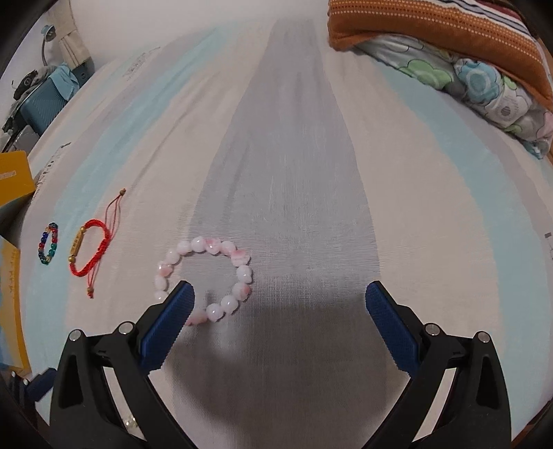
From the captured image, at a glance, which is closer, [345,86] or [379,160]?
[379,160]

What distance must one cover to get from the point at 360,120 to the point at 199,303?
272 mm

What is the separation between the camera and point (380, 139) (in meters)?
0.222

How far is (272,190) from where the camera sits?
18.3 centimetres

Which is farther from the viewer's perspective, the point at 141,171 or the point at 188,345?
the point at 141,171

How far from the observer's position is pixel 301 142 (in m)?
0.216

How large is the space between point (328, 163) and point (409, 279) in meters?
0.129

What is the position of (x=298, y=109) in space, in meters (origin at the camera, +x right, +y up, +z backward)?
(0.021, 0.155, -0.254)

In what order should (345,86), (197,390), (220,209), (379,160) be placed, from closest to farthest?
(197,390)
(220,209)
(379,160)
(345,86)

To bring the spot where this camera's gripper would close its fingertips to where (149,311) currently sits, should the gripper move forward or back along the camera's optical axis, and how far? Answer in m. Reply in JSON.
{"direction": "back", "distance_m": 0.055}

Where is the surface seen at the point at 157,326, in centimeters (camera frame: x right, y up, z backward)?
(-5.0, -4.0, -6.7)

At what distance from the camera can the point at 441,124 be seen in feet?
0.840

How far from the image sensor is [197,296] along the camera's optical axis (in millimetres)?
135

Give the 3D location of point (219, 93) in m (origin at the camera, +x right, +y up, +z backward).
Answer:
(-0.105, 0.220, -0.295)

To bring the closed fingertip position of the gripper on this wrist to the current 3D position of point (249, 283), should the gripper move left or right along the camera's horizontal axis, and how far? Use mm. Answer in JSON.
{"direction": "left", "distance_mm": 23}

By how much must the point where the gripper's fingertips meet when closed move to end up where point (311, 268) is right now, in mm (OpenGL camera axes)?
(20, 6, -18)

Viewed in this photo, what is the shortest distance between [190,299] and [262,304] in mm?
50

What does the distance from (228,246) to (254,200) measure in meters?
0.049

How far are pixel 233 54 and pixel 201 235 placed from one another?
20.54 inches

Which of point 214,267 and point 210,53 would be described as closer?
point 214,267

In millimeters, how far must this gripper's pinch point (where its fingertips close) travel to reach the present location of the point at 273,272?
19

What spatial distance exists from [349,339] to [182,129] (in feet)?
0.981

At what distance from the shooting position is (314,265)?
0.148m

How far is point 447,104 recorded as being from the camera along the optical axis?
12.25 inches

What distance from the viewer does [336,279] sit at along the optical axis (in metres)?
0.142

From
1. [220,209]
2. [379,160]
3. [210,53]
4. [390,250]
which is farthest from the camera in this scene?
[210,53]

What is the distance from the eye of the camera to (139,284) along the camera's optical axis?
140mm
